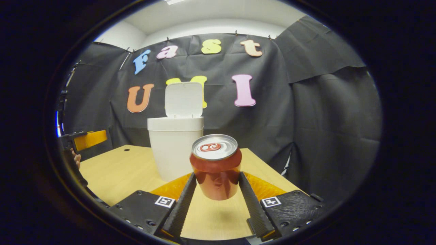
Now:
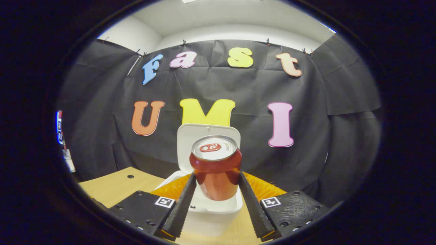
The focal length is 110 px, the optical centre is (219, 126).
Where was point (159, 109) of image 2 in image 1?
[150, 89]
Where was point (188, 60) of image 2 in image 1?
[171, 52]
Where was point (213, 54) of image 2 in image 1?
[190, 46]
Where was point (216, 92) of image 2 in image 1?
[193, 72]
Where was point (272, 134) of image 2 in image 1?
[236, 96]
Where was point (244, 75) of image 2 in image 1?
[214, 58]
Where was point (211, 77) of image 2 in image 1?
[189, 62]
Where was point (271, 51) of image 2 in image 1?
[238, 39]
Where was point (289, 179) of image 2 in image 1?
[262, 138]
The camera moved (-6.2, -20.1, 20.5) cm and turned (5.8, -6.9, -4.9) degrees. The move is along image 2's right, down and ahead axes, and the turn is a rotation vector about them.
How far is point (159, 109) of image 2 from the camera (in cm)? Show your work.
Match in image 1: (150, 89)
Lens distortion: too large to triangulate
Depth by eye ≈ 69.2 cm
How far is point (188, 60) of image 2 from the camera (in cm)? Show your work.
Match in image 1: (171, 52)
Lens distortion: too large to triangulate
Depth by eye ≈ 71.1 cm
